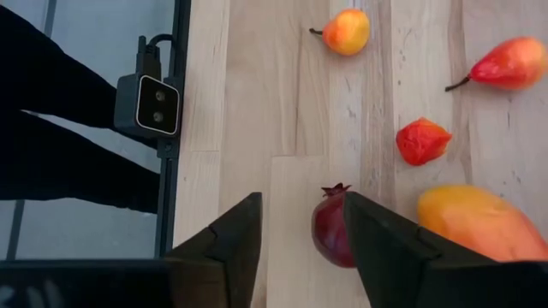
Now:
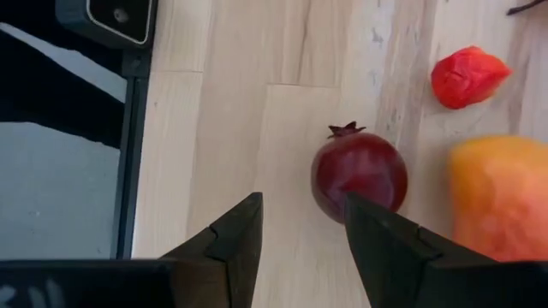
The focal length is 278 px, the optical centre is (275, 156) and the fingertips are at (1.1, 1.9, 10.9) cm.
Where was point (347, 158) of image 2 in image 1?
[336, 214]
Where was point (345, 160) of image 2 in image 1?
[335, 215]
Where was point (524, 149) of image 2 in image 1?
[467, 196]
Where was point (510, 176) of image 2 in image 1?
[460, 219]
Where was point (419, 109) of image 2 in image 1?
[393, 166]
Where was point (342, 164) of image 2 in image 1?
[332, 219]
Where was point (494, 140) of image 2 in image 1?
[447, 190]
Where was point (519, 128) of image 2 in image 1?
[472, 175]
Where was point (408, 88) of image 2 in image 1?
[381, 151]
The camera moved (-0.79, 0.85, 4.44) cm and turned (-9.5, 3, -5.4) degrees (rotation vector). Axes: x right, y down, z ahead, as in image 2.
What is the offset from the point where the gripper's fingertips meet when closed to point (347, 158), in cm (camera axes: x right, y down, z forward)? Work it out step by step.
Same point in image 1: (336, 214)
Lens distortion: small
Corrected for the turn = (336, 214) rotated by (9.5, -3, 5.4) degrees = (316, 171)
Shift in x = 316 − 347 = -31 px
Pixels from centre = 316 − 275 = 41 px
Depth = (focal length × move right − pixels from centre × move ahead) / shift = (278 × (-0.79) − 41 × 4.44) / (-31) = (-219.62 − 182.04) / (-31) = -401.66 / (-31) = 13.0 cm
Right of the camera = (x − centre x) × depth / focal length = (347 − 275) × 13.0 / 278 = 3.4 cm
Down from the camera = (y − centre y) × depth / focal length = (158 − 156) × 13.0 / 278 = 0.1 cm
Offset = (right, down, depth) − fingertips = (3.4, 0.1, 13.0) − (1.1, 1.9, 10.9) = (2.3, -1.8, 2.1) cm
Between the fingers? no
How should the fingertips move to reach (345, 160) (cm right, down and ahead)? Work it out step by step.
Same point in image 1: (335, 215)
Lens distortion: small
Corrected for the turn = (335, 215) rotated by (9.5, -3, 5.4) degrees = (315, 172)
Shift in x = 315 − 345 = -30 px
Pixels from centre = 315 − 275 = 40 px
Depth = (focal length × move right − pixels from centre × move ahead) / shift = (278 × (-0.79) − 40 × 4.44) / (-30) = (-219.62 − 177.6) / (-30) = -397.22 / (-30) = 13.2 cm
Right of the camera = (x − centre x) × depth / focal length = (345 − 275) × 13.2 / 278 = 3.3 cm
Down from the camera = (y − centre y) × depth / focal length = (160 − 156) × 13.2 / 278 = 0.2 cm
Offset = (right, down, depth) − fingertips = (3.3, 0.2, 13.2) − (1.1, 1.9, 10.9) = (2.2, -1.7, 2.3) cm
Between the fingers? no
